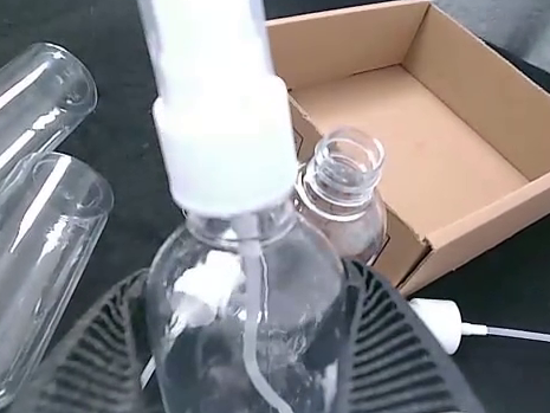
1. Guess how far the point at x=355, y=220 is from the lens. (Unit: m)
0.159 meters
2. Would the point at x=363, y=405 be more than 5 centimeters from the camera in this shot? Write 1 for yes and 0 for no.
1
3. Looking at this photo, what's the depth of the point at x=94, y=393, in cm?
9.1 centimeters
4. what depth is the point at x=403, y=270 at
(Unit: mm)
221 millimeters
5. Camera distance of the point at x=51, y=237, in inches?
8.0 inches
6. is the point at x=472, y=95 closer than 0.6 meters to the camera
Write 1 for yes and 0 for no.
1
